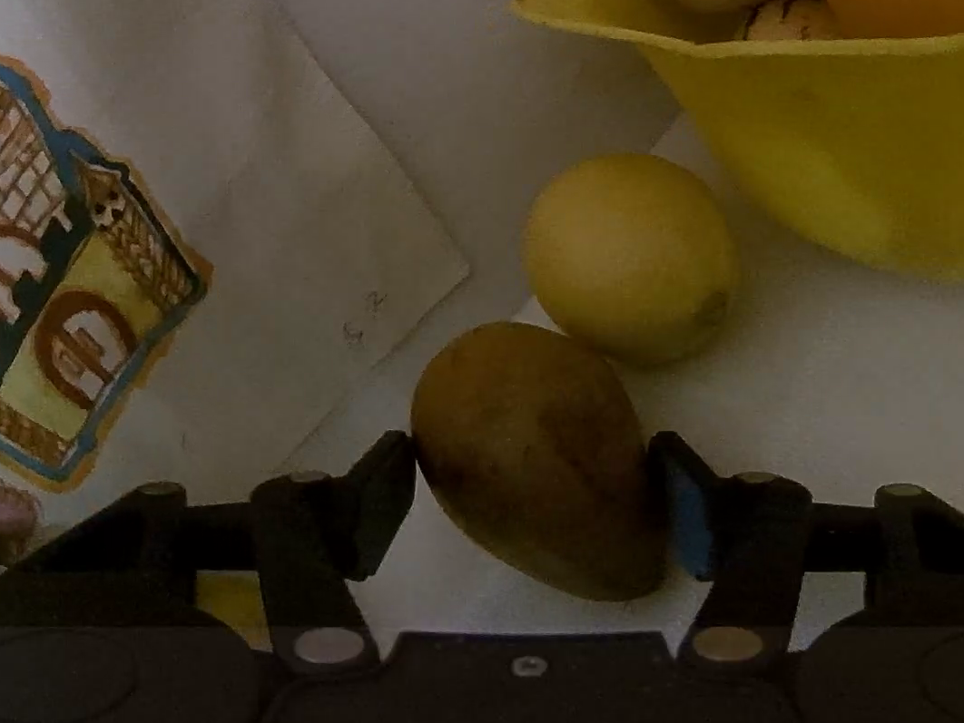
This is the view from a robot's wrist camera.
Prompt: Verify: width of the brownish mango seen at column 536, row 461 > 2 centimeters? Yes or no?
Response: yes

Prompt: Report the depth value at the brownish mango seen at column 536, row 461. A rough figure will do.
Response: ~12 centimeters

